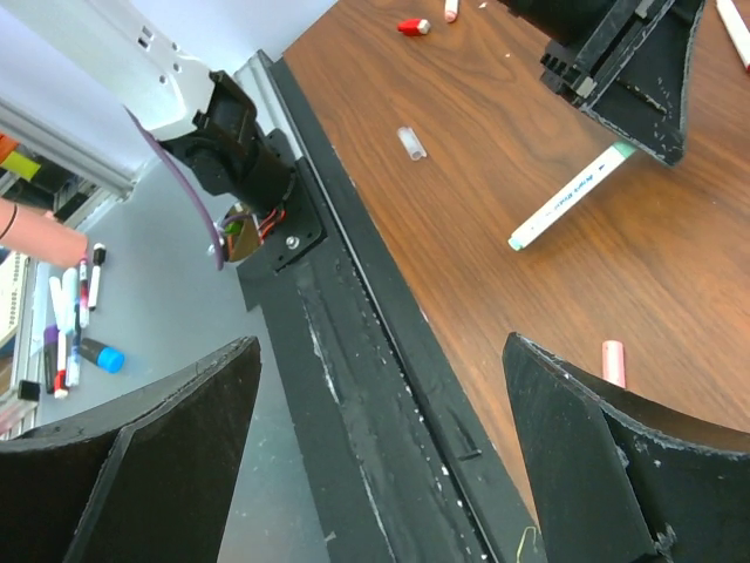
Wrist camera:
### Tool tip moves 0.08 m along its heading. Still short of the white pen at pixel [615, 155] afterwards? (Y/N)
Y.

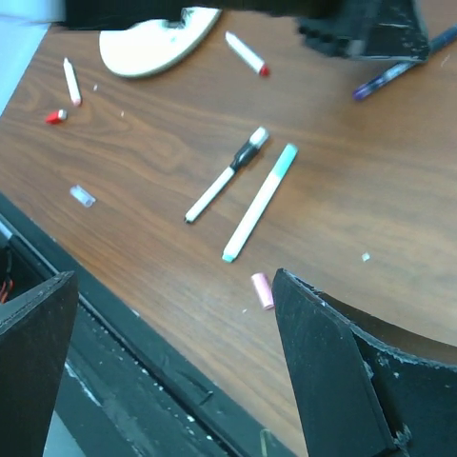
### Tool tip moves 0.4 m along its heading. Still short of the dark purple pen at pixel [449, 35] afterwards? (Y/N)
N.

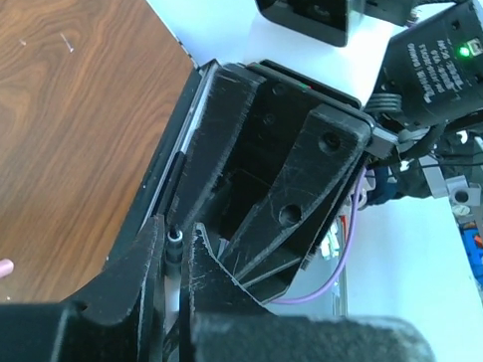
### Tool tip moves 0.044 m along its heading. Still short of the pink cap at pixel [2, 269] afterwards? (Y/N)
Y.

